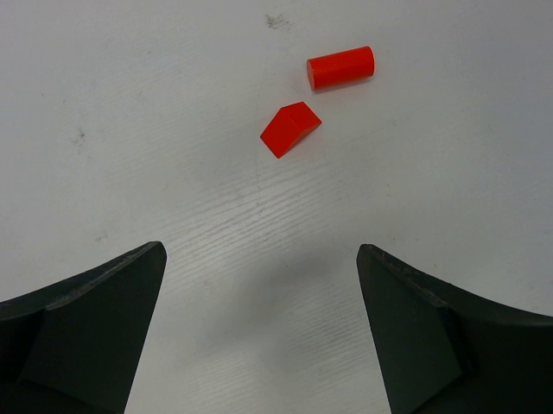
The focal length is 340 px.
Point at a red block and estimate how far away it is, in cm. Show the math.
Position in the image: (295, 121)
Endpoints: (266, 144), (309, 109)
Span in pixels = sqrt((309 - 266)**2 + (144 - 109)**2) = 55 px
True span ~ 4.4 cm
Distance from the camera = focal length * true span / span in pixels = 340 * 4.4 / 55 = 27.2 cm
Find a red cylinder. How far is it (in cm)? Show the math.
Position in the image: (352, 65)
Endpoints: (308, 75), (374, 60)
Span in pixels = sqrt((374 - 308)**2 + (75 - 60)**2) = 68 px
True span ~ 5.3 cm
Distance from the camera = focal length * true span / span in pixels = 340 * 5.3 / 68 = 26.5 cm
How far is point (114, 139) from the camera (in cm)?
28.3
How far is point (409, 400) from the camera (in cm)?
9.5
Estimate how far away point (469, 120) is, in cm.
27.8
